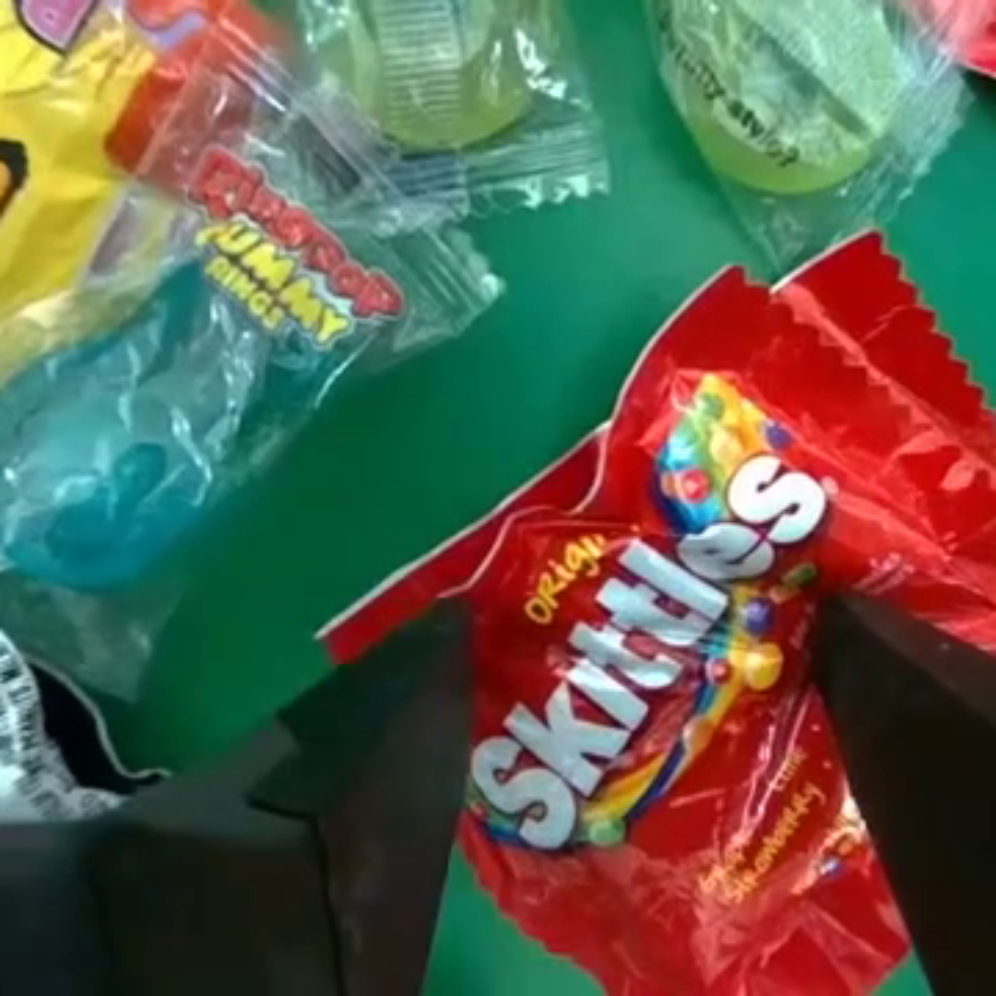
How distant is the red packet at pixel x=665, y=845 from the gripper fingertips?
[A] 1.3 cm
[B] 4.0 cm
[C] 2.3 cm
C
